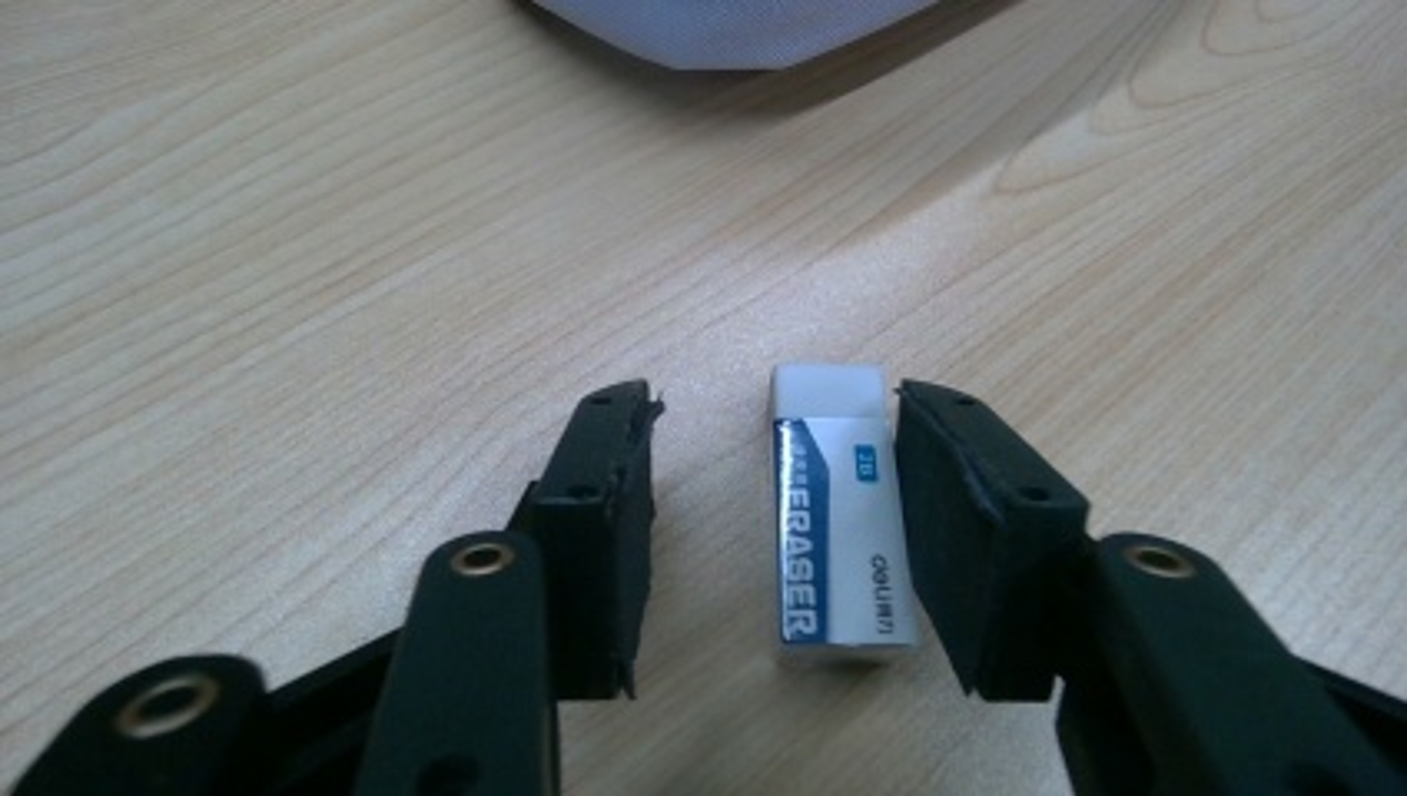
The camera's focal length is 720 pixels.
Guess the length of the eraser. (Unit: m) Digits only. 0.042
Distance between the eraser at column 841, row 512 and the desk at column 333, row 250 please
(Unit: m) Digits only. 0.108
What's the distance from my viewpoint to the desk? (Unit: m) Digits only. 0.136
